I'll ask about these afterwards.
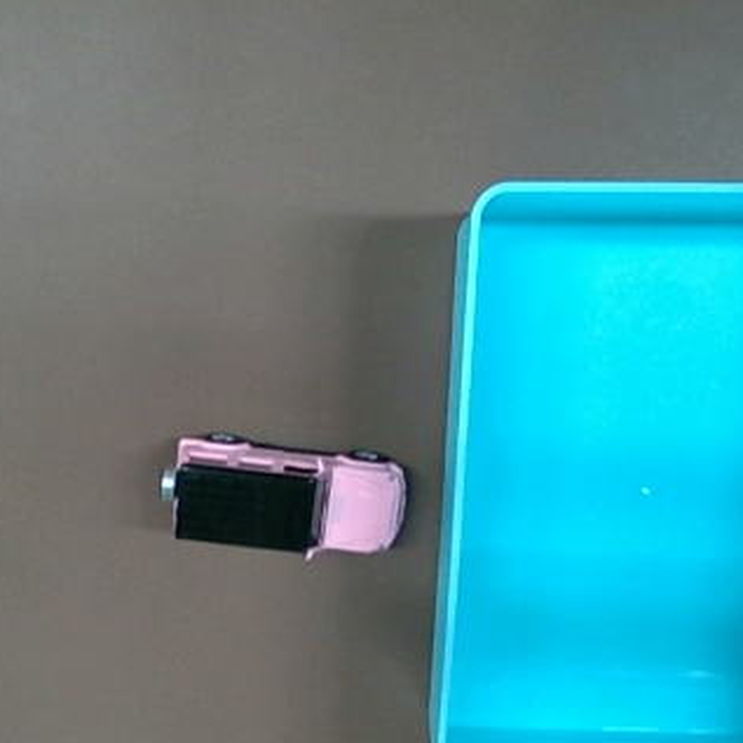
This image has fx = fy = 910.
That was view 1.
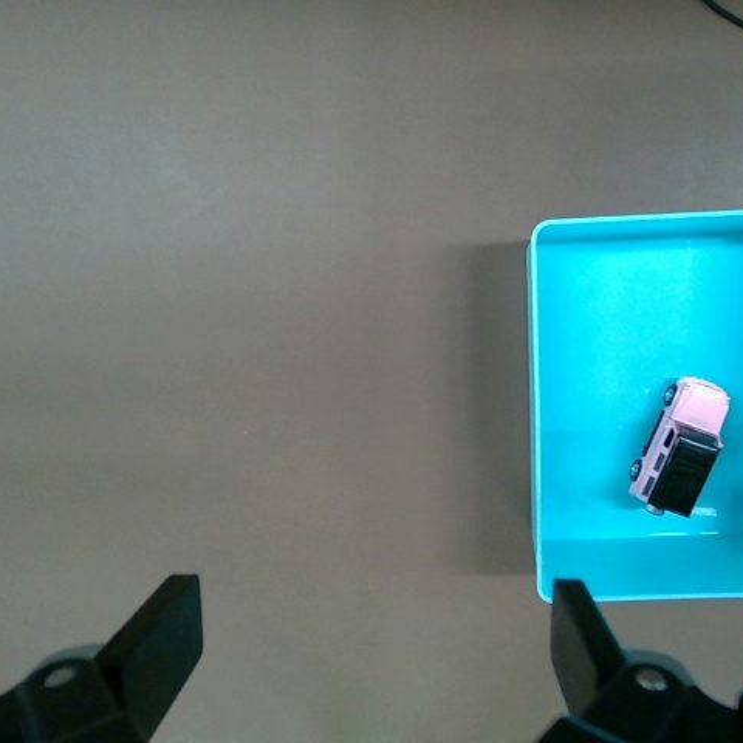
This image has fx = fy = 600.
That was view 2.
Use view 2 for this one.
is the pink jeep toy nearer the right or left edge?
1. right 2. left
1. right
